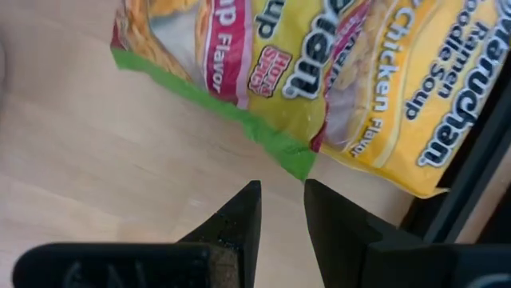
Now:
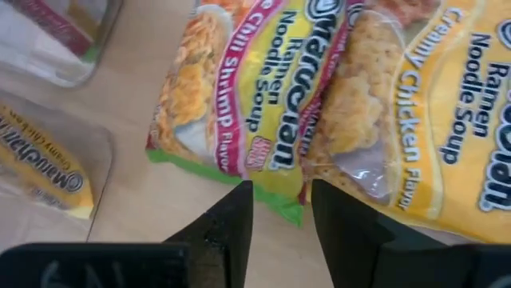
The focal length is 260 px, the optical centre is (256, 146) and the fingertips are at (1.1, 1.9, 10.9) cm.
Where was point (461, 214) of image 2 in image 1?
[401, 165]
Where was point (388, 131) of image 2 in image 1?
[365, 75]
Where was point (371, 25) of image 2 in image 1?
out of view
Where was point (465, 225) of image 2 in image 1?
[400, 175]
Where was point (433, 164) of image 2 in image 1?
[395, 117]
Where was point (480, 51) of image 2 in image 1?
[475, 4]
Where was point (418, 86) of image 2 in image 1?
[409, 30]
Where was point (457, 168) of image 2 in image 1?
[413, 124]
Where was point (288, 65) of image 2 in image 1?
out of view
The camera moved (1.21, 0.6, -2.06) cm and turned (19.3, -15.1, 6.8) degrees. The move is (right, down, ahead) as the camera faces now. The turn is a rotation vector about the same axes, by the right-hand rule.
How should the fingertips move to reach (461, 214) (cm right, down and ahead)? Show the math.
Match in image 1: (401, 165)
Lens distortion: small
With the camera's turn undone = (401, 165) rotated by (-19.3, 15.1, -6.8) degrees = (537, 246)
Shift in x = 537 - 461 = 76 px
Pixels from centre = 537 - 256 = 281 px
Depth = (focal length * move right - pixels from centre * move ahead) / shift = (260 * 1.21 - 281 * (-2.06)) / 76 = (314.6 - (-578.86)) / 76 = 893.46 / 76 = 11.8 cm
Right of the camera = (x - centre x) * depth / focal length = (461 - 256) * 11.8 / 260 = 9.3 cm
Down from the camera = (y - centre y) * depth / focal length = (214 - 146) * 11.8 / 260 = 3.1 cm
From the fingertips = (right, down, depth) - fingertips = (9.3, 3.1, 11.8) - (1.1, 1.9, 10.9) = (8.2, 1.2, 0.9) cm
Between the fingers? no
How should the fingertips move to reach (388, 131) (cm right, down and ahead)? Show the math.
Match in image 1: (365, 75)
Lens distortion: small
With the camera's turn undone = (365, 75) rotated by (-19.3, 15.1, -6.8) degrees = (445, 143)
Shift in x = 445 - 388 = 57 px
Pixels from centre = 445 - 256 = 189 px
Depth = (focal length * move right - pixels from centre * move ahead) / shift = (260 * 1.21 - 189 * (-2.06)) / 57 = (314.6 - (-389.34)) / 57 = 703.94 / 57 = 12.3 cm
Right of the camera = (x - centre x) * depth / focal length = (388 - 256) * 12.3 / 260 = 6.2 cm
Down from the camera = (y - centre y) * depth / focal length = (131 - 146) * 12.3 / 260 = -0.7 cm
From the fingertips = (right, down, depth) - fingertips = (6.2, -0.7, 12.3) - (1.1, 1.9, 10.9) = (5.1, -2.6, 1.4) cm
Between the fingers? no
